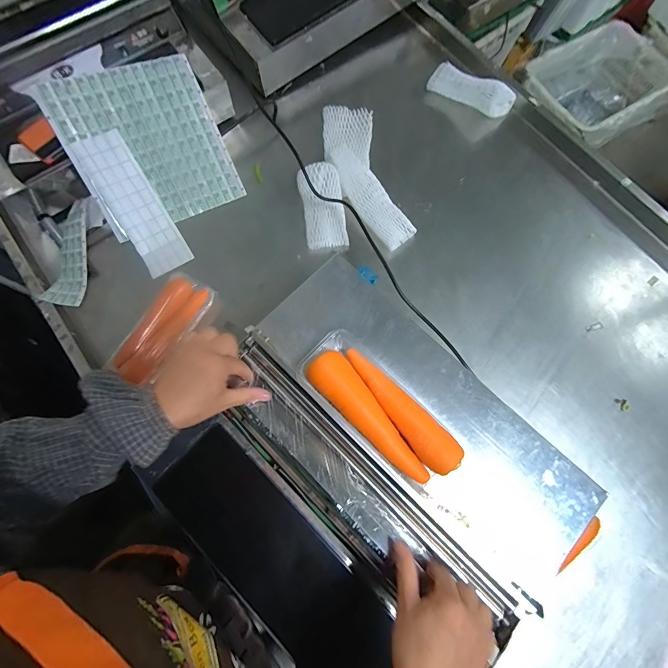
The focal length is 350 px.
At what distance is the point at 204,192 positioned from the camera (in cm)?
73.5

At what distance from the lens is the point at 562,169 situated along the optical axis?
0.80 meters

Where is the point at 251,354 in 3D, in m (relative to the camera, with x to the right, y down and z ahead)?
(-0.118, 0.029, 0.496)

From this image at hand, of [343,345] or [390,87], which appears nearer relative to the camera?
[343,345]

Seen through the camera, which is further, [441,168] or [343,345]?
[441,168]

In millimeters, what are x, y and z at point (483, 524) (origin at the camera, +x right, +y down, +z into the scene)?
(190, 243, 444)

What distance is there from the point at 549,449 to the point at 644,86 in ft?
6.83

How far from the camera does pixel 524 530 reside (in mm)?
447

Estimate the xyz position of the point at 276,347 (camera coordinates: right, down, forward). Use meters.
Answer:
(-0.080, 0.019, 0.485)

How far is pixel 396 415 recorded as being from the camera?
439mm

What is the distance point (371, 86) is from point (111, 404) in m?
0.90

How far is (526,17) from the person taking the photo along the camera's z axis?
48.13 inches

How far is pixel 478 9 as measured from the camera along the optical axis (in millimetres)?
1028

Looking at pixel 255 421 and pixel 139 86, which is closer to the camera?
pixel 255 421

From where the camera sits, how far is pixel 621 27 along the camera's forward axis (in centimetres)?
161.5

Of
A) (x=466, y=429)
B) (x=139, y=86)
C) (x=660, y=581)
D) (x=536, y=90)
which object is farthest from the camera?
(x=536, y=90)

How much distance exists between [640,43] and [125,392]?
2423 millimetres

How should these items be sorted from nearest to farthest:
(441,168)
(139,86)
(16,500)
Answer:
1. (16,500)
2. (139,86)
3. (441,168)

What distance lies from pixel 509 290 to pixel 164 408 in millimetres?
650

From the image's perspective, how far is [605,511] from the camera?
603 mm

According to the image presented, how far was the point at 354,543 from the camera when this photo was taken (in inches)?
17.62

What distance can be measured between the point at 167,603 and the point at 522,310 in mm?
706

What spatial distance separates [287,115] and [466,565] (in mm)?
952
